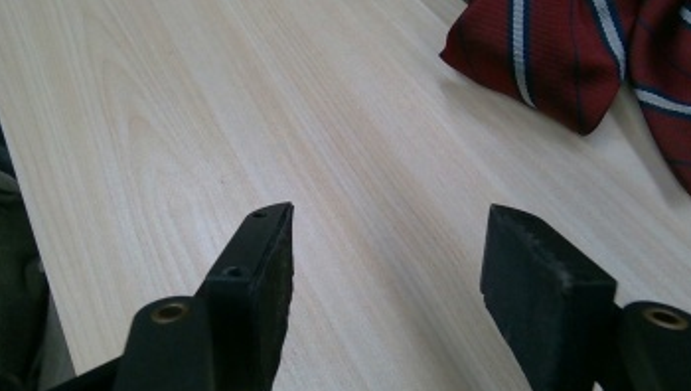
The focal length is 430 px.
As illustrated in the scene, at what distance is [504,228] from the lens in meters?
0.092

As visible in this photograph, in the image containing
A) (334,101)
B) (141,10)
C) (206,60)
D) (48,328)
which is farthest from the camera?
(48,328)

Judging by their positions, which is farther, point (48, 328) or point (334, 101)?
point (48, 328)

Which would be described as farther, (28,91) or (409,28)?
(28,91)

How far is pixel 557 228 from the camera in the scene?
15.6 centimetres

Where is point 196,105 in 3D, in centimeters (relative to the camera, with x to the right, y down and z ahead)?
(-7.2, -4.3, 20.8)

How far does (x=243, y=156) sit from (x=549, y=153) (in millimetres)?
128

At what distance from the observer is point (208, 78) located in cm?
21.2

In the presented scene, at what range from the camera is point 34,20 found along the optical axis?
0.254m

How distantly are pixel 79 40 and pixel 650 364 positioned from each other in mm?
286

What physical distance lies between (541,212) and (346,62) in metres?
0.106

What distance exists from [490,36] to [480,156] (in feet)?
0.147

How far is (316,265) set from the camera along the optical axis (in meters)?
0.171

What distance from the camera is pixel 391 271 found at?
16.4 centimetres

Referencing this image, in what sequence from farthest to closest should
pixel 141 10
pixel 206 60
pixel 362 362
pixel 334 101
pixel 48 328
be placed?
pixel 48 328, pixel 141 10, pixel 206 60, pixel 334 101, pixel 362 362

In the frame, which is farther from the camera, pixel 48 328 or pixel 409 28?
pixel 48 328

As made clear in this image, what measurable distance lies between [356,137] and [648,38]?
0.368ft

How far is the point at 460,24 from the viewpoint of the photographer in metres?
0.155

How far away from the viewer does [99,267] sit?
0.193 meters

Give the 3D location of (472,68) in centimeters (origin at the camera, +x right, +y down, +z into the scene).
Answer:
(5.0, -5.0, 16.8)

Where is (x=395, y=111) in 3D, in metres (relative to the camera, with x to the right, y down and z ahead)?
(0.021, -0.036, 0.184)

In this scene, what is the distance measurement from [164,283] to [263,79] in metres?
0.102

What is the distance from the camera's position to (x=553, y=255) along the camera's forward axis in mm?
76
